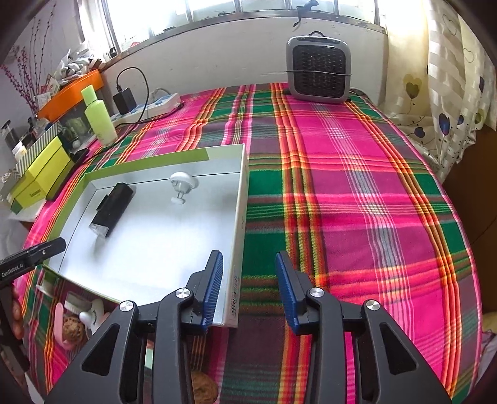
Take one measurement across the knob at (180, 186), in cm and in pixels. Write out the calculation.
Real size ≈ 2.4 cm
Endpoints: (169, 178), (188, 193)
Size in pixels = sqrt((188 - 169)^2 + (193 - 178)^2) = 24 px
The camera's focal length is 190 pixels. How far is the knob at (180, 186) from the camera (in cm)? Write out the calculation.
Depth = focal length * real size / size in pixels = 190 * 2.4 / 24 = 19.0 cm
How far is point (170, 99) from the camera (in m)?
0.370
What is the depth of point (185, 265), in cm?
14.1
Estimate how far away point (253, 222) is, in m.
0.159
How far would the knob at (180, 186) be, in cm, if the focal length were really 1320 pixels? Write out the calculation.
Depth = focal length * real size / size in pixels = 1320 * 2.4 / 24 = 132.0 cm
